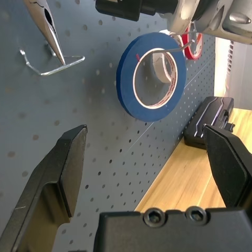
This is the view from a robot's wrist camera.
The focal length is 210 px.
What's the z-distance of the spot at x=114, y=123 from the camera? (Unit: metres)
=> About 0.28 metres from the camera.
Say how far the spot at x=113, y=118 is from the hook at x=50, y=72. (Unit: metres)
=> They're about 0.11 metres apart.
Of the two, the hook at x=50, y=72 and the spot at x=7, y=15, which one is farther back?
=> The more distant is the hook at x=50, y=72.
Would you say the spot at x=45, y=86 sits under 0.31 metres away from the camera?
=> Yep
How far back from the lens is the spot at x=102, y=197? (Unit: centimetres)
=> It's roughly 29 centimetres from the lens.
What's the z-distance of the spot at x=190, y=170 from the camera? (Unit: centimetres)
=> The depth is 44 centimetres.
